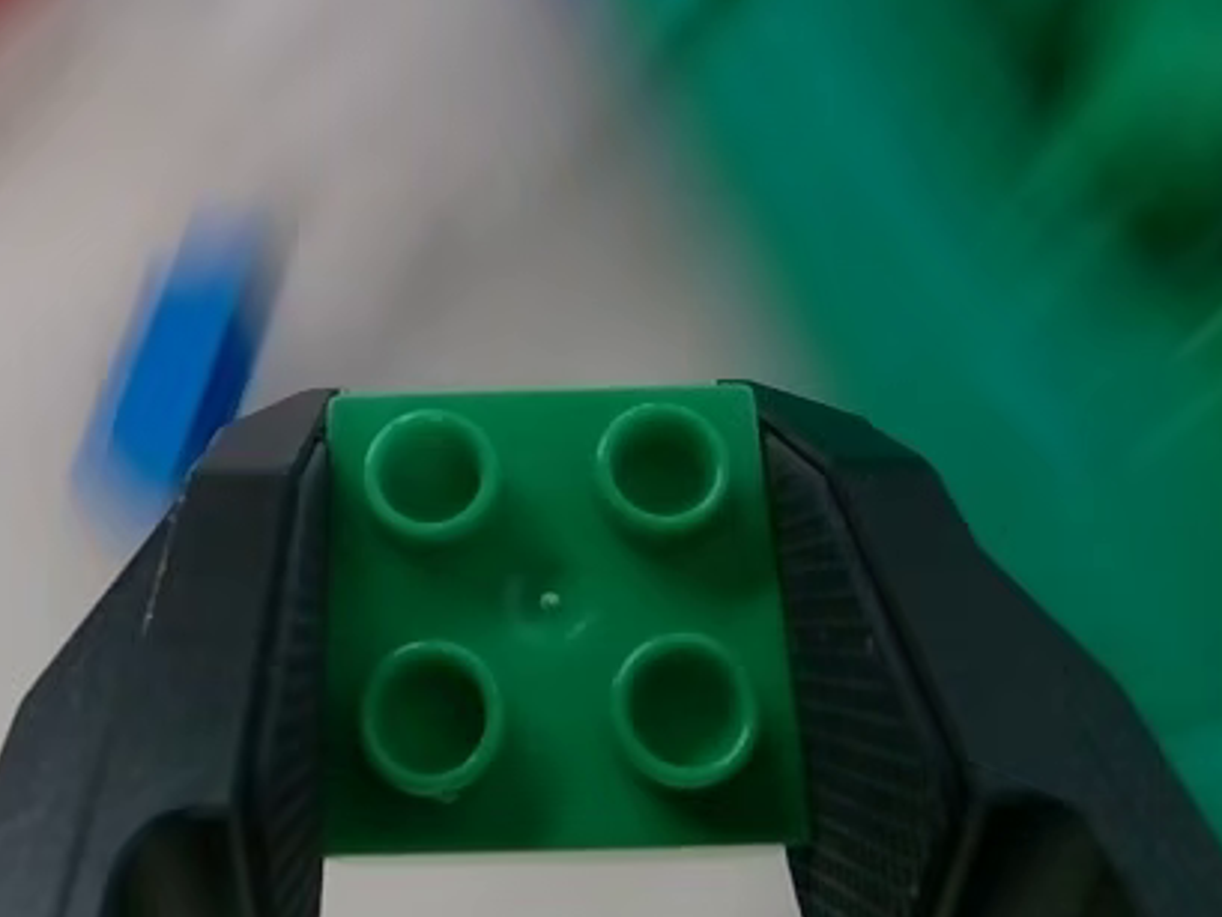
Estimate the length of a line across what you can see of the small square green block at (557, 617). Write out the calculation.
Actual size: about 3.1 cm
Edge pixels: (552, 393), (564, 847)
Size in pixels = sqrt((564 - 552)^2 + (847 - 393)^2) = 454 px
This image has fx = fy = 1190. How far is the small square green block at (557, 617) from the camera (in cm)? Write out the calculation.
Distance from the camera = focal length * actual size / size in pixels = 1190 * 3.1 / 454 = 8.1 cm
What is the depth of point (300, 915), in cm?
6.7
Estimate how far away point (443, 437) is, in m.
0.086
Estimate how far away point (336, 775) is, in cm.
7.9
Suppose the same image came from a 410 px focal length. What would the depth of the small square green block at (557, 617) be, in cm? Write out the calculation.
Distance from the camera = focal length * actual size / size in pixels = 410 * 3.1 / 454 = 2.8 cm
